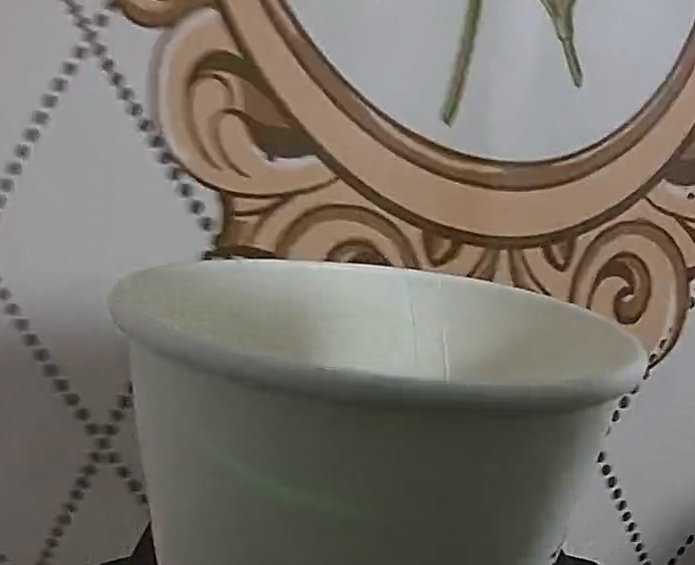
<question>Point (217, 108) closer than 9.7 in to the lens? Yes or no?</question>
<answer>Yes.</answer>
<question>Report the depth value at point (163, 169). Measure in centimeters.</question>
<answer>Looks like 14.2 cm.</answer>
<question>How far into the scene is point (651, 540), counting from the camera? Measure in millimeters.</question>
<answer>165 mm.</answer>
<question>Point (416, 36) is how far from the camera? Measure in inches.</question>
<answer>Close to 5.6 in.</answer>
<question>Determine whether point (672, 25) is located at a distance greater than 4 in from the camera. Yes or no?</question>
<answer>Yes.</answer>
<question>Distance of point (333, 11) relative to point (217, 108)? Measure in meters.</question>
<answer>Roughly 0.038 m.</answer>
